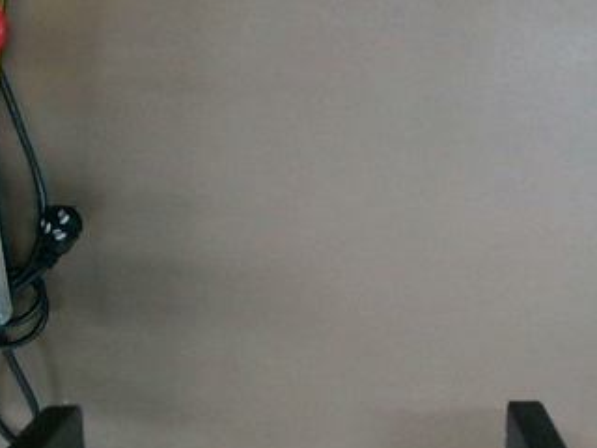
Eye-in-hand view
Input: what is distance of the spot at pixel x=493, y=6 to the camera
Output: Roughly 56.3 cm
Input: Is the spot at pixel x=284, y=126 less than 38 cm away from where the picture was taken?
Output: No
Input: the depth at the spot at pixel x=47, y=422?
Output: Roughly 13.4 cm
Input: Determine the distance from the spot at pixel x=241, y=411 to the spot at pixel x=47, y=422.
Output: Roughly 52.8 cm
